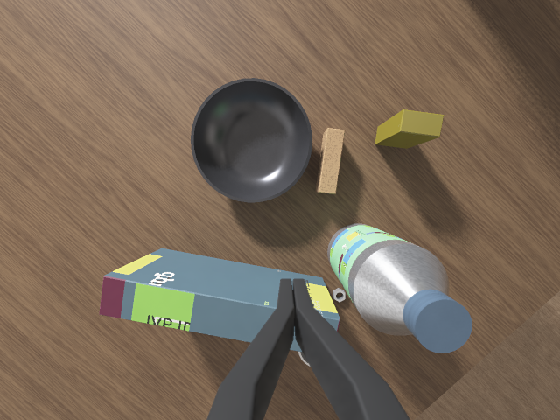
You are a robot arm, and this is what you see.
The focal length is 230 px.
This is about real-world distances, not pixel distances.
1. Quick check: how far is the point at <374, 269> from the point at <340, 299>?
Roughly 0.126m
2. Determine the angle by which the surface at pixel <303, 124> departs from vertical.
Roughly 31°
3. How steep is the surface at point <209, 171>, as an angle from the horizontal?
Roughly 59°
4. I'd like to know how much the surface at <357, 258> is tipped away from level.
Roughly 90°
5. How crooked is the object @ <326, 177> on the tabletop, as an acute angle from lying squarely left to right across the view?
Roughly 83°
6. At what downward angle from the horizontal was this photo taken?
Roughly 85°
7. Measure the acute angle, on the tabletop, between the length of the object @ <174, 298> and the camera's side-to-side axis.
Roughly 10°
